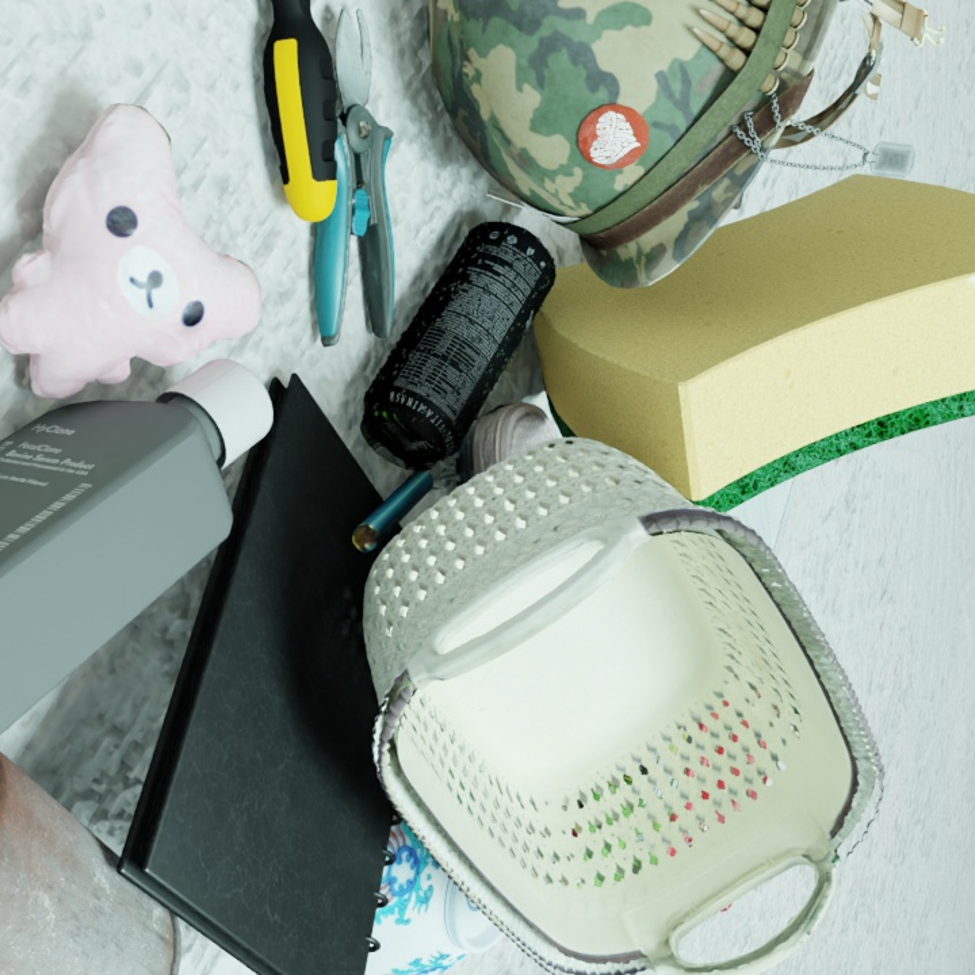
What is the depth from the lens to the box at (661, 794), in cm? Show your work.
Edge pixels: (555, 882), (797, 704)
Actual size across the view ≈ 19.5 cm
Apparent size = sqrt((797 - 555)^2 + (882 - 704)^2) = 300 px
Focal length ≈ 1240 px
Depth = focal length * actual size / apparent size = 1240 * 19.5 / 300 = 80.6 cm
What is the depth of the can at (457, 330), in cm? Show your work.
Edge pixels: (524, 228), (388, 461)
Actual size across the view ≈ 13.5 cm
Apparent size = sqrt((524 - 388)^2 + (461 - 228)^2) = 270 px
Depth = focal length * actual size / apparent size = 1240 * 13.5 / 270 = 62.0 cm
